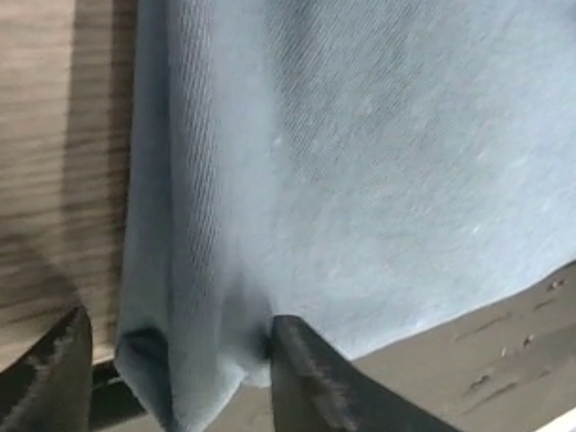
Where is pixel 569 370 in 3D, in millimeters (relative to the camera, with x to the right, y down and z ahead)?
(130, 73, 361)

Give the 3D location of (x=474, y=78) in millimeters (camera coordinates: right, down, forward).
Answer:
(43, -32, 180)

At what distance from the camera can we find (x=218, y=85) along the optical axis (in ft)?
0.42

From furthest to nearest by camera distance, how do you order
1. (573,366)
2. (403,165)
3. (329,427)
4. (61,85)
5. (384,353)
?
(573,366) → (384,353) → (403,165) → (61,85) → (329,427)

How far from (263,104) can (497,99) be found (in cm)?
7.5

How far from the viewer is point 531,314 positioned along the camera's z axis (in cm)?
30.0

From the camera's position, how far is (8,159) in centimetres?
11.8

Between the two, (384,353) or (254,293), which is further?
(384,353)

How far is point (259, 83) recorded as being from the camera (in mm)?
137

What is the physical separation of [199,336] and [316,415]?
0.06 meters

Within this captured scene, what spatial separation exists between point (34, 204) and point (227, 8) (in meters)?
0.05

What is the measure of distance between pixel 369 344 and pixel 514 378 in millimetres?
142

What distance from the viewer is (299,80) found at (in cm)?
14.5

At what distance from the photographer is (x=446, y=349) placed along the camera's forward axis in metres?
0.27

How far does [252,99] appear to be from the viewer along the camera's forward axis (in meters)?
0.14

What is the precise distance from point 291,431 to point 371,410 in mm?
25

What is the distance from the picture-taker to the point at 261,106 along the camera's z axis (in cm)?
14.0

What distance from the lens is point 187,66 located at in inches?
4.83

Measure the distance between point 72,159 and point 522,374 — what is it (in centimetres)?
25.3

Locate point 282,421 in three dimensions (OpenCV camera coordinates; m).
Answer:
(-0.001, 0.035, 0.127)

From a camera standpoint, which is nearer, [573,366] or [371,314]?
[371,314]

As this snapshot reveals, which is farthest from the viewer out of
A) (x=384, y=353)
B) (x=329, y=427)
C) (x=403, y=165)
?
(x=384, y=353)

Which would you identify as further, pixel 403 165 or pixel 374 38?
pixel 403 165
